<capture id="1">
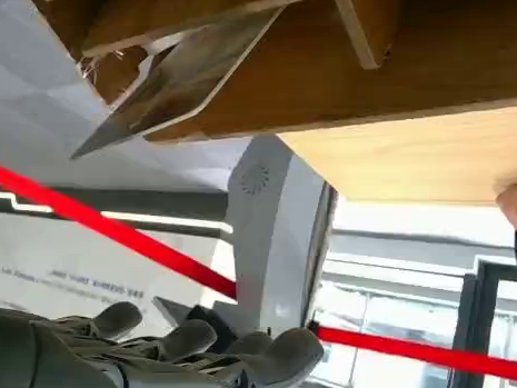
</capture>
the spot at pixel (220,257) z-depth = 3.33 m
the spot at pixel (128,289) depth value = 3.60 m
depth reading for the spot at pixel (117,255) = 3.81 m
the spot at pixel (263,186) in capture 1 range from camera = 1.38 m
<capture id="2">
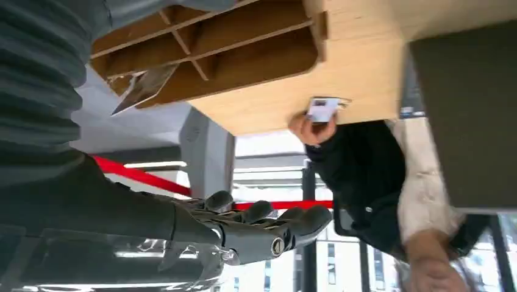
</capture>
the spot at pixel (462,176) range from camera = 0.22 m
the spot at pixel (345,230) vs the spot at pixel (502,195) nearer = The spot at pixel (502,195)
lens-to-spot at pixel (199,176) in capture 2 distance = 1.36 m
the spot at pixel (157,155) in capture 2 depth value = 3.53 m
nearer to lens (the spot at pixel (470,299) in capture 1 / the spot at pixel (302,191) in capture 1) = The spot at pixel (302,191) in capture 1
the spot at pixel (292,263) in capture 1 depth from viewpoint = 1.38 m
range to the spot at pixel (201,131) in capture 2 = 1.45 m
